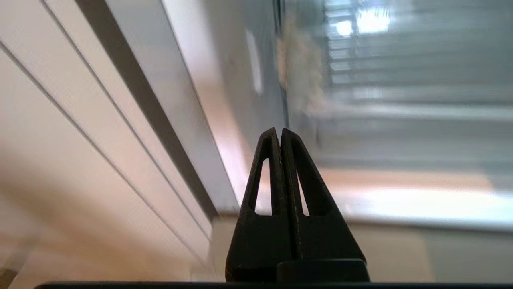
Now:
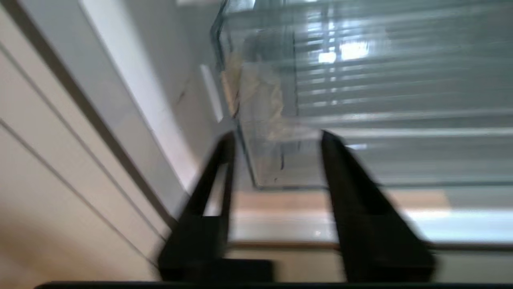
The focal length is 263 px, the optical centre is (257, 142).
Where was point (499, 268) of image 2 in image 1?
out of view
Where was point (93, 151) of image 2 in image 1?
[130, 117]
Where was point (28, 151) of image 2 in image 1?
[66, 115]
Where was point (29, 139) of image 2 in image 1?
[68, 104]
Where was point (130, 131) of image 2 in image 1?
[176, 98]
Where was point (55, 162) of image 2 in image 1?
[92, 128]
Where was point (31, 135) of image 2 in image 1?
[70, 100]
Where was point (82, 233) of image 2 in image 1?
[112, 198]
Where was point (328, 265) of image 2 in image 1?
[359, 240]
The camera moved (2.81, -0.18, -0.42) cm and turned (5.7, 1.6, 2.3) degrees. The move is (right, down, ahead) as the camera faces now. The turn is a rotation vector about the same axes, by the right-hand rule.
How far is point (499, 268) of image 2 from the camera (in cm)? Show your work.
Same point in image 1: out of view, so can't triangulate
Estimated depth ≈ 22.9 cm
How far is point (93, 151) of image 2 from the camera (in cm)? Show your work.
Same point in image 1: (130, 117)
Lens distortion: small
With the camera's turn undone = (130, 117) rotated by (-5.7, -1.6, -2.3) degrees = (121, 148)
Shift in x = 121 - 93 = 28 px
Pixels from centre = 121 - 257 = -136 px
Depth = (focal length * move right - pixels from centre * move ahead) / shift = (263 * 2.81 - (-136) * (-0.42)) / 28 = (739.03 - 57.12) / 28 = 681.91 / 28 = 24.4 cm
